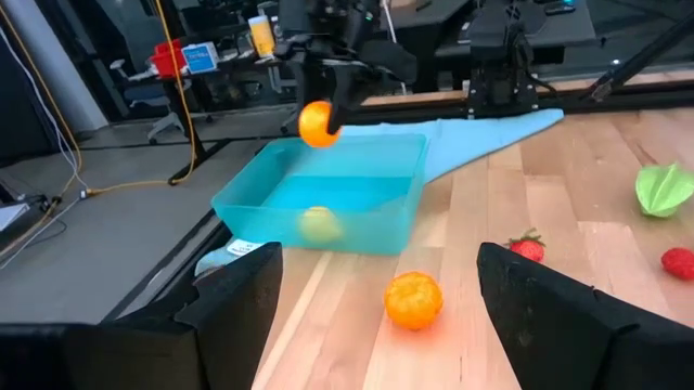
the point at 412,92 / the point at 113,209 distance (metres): 2.493
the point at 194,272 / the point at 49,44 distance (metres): 4.821
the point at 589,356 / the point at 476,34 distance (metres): 0.633
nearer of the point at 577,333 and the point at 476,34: point at 577,333
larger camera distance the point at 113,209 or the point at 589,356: point at 113,209
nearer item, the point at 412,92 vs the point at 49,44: point at 412,92
